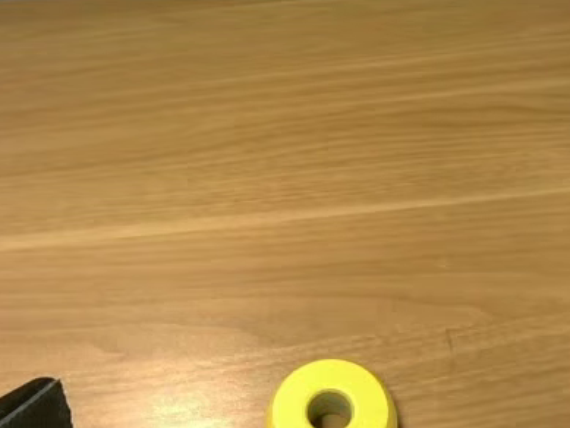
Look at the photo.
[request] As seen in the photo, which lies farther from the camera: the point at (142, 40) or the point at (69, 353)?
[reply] point at (142, 40)
